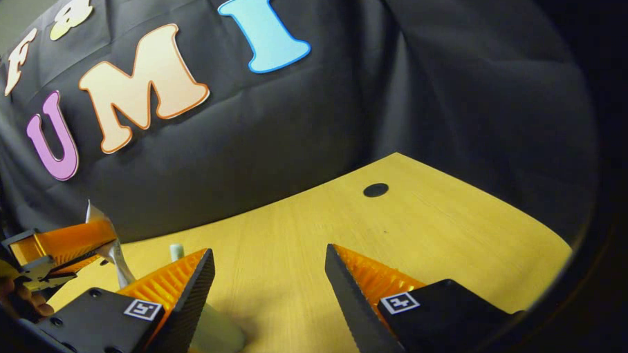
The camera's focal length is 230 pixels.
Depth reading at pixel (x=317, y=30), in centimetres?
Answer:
It's 46.9 centimetres away.
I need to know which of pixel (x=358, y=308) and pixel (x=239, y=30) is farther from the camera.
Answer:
Pixel (x=239, y=30), it's more distant.
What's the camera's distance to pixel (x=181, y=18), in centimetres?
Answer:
Its depth is about 37.6 centimetres.
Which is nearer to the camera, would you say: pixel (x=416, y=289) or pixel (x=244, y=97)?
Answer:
Pixel (x=416, y=289) sits closer.
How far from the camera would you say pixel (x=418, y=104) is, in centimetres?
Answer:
57.2 centimetres from the camera.
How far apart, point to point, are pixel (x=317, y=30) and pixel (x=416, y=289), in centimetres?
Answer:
My estimate is 62.3 centimetres.
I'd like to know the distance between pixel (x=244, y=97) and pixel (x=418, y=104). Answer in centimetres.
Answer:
Straight line: 49.0 centimetres.
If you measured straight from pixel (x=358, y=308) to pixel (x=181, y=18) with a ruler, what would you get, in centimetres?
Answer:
Best guess: 72.9 centimetres.
